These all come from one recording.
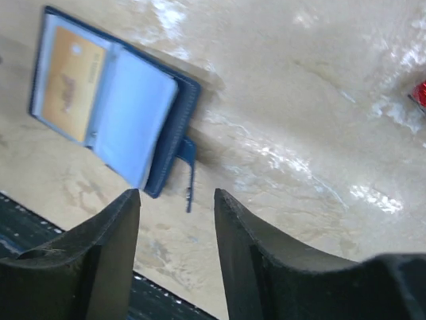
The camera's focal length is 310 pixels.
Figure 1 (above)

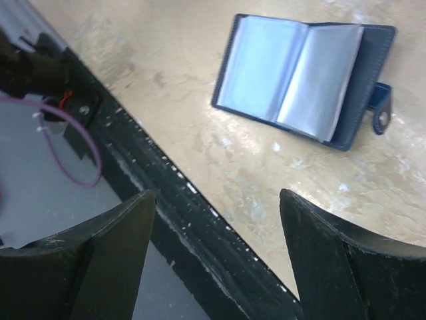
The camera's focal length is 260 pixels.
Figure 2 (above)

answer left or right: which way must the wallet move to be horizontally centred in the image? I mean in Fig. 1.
right
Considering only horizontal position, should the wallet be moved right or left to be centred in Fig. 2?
left
